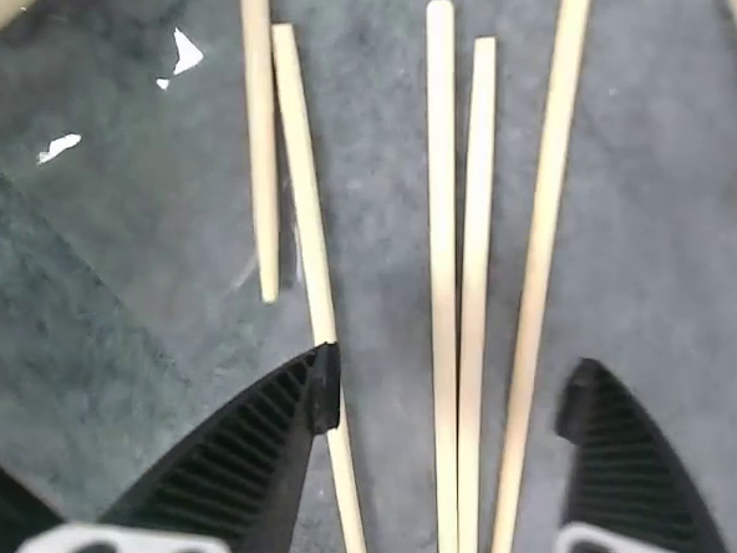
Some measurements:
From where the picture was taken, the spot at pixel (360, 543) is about 165 millimeters away.
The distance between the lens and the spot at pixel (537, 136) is 127 millimeters.
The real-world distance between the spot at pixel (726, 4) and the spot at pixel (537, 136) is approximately 47 millimeters.
